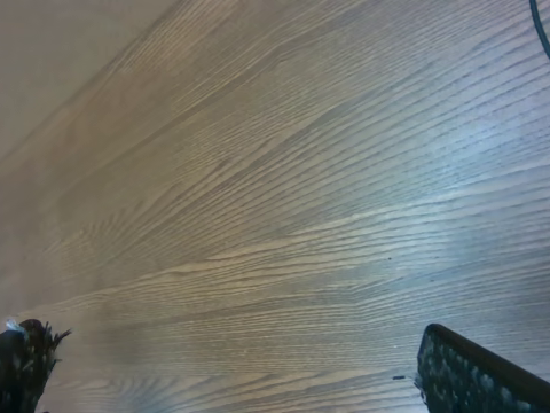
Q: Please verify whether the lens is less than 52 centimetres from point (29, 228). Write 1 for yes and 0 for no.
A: 0
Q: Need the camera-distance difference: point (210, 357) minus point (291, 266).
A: about 7.3 centimetres
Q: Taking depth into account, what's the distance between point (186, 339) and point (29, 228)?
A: about 51.4 centimetres
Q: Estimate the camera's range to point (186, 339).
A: about 55.2 centimetres
